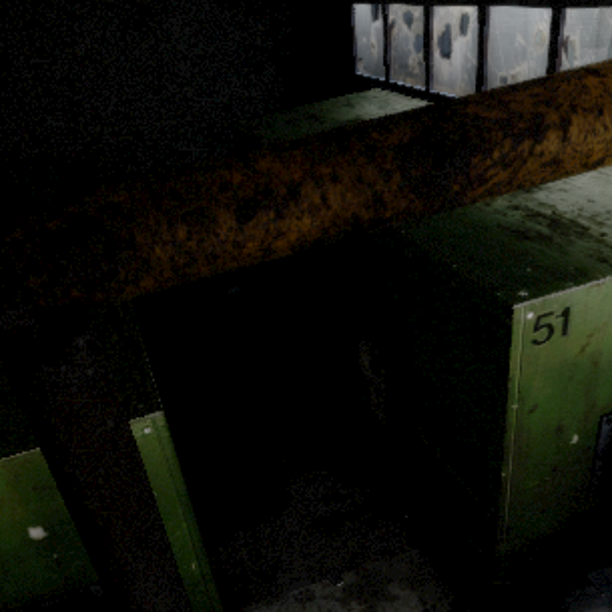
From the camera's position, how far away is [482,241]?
433 cm

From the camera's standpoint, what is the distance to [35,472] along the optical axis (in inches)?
115

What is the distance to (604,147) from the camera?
861 mm

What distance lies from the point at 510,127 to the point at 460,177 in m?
0.08

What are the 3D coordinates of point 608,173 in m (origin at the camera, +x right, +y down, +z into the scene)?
(2.16, -0.90, 5.10)

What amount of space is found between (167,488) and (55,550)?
0.69m

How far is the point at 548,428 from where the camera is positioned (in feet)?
13.3

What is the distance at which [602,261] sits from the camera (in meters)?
3.87

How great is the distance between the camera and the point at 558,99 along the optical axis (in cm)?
83

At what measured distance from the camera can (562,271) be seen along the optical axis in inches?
150

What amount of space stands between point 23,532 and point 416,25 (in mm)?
16708

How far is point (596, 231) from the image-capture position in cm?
424

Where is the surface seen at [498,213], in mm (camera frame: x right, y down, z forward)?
(1288, -588, 4708)

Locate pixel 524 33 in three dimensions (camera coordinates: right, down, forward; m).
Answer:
(4.24, -5.29, 14.25)

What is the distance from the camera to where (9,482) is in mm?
2894
